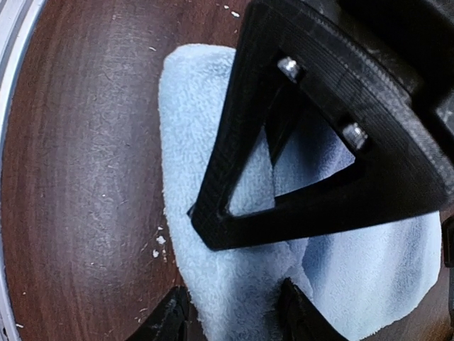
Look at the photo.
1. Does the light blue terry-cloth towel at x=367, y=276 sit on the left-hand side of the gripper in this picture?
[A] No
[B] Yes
A
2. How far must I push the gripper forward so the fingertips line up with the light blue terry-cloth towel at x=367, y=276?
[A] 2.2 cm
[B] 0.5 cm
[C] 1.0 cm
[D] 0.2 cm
A
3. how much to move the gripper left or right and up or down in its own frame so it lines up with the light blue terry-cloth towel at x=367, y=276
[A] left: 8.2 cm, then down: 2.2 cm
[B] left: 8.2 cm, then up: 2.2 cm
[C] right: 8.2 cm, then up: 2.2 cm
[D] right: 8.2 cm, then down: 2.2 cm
D
